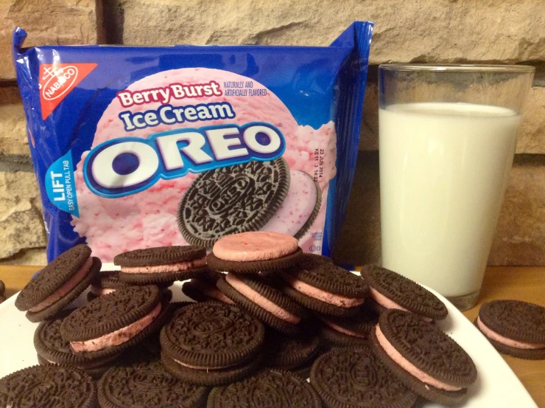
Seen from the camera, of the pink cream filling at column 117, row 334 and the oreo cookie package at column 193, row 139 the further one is the oreo cookie package.
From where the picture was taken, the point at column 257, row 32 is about 417 millimetres away.
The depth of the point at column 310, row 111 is 403 millimetres.
